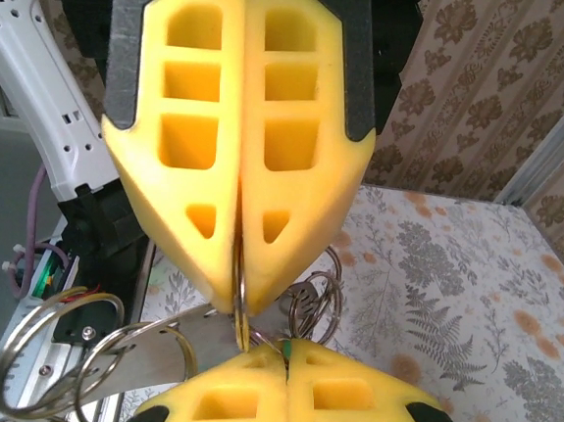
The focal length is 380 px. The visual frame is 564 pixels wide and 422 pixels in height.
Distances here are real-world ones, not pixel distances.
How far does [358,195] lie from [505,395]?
1.221 feet

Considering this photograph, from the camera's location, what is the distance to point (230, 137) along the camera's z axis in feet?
0.228

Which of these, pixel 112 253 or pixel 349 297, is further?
pixel 349 297

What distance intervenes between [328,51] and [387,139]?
2.312 ft

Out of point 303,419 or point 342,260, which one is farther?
point 342,260

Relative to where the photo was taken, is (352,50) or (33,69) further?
(33,69)

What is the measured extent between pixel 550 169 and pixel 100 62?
89.7 centimetres

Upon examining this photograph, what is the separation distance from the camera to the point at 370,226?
64.2 centimetres

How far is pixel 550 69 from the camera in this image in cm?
65.9

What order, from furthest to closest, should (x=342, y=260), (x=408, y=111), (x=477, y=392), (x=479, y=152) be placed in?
(x=479, y=152)
(x=408, y=111)
(x=342, y=260)
(x=477, y=392)

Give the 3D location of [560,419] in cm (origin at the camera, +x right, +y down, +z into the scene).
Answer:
(34.3, 25.7, 46.4)

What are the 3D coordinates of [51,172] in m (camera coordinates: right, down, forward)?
(-0.213, -0.035, 0.352)

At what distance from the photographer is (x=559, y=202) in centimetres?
75.9

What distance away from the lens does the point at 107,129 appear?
0.069 m

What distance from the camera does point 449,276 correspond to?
0.599 metres

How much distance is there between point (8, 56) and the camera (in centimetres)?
31.4

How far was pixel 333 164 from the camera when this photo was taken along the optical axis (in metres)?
0.071

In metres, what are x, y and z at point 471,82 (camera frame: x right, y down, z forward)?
(0.333, -0.226, 0.671)

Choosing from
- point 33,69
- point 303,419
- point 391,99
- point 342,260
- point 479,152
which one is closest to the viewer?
point 303,419

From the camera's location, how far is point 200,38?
0.080 m

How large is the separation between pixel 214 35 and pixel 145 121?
0.080 feet

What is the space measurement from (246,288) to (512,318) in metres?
0.627

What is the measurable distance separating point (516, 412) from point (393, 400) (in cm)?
51.9
